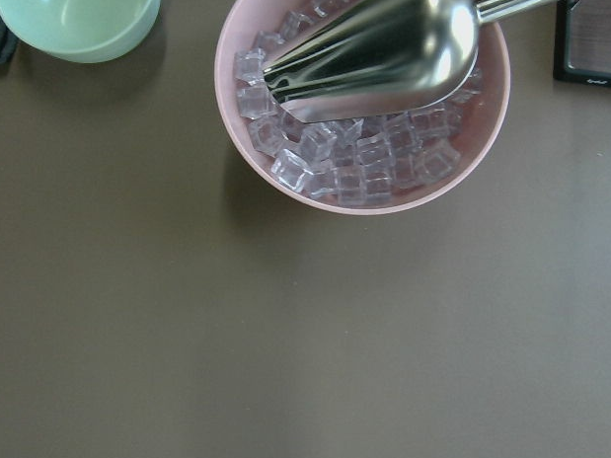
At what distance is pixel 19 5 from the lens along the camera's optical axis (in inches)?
15.31

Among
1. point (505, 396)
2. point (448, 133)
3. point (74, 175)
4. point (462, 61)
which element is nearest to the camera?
point (462, 61)

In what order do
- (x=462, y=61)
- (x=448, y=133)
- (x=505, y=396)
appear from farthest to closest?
(x=505, y=396) → (x=448, y=133) → (x=462, y=61)

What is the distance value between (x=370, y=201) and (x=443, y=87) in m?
0.094

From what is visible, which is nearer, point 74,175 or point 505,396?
point 505,396

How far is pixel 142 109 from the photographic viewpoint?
1.340 ft

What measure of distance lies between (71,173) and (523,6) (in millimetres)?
376

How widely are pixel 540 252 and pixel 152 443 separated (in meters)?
0.357

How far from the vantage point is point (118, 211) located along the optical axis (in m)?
0.396

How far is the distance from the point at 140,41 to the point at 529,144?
1.183 feet

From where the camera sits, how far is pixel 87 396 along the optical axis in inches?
14.80

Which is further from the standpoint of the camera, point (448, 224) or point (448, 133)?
point (448, 224)

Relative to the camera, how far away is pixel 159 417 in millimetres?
373

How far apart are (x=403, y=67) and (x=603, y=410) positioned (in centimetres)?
31.4

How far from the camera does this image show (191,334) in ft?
1.250

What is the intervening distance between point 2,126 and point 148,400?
0.275 meters

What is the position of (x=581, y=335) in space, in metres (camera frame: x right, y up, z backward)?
(0.227, -0.087, -0.375)

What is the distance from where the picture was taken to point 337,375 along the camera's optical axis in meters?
0.374

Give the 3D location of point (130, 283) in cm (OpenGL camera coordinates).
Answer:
(-14.8, -4.6, -38.8)

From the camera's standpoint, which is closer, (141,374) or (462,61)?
(462,61)

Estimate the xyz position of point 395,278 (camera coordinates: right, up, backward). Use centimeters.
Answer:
(7.6, -4.2, -38.4)

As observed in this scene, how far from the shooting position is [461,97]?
0.345m

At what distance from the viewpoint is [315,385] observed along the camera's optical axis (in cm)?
37.4
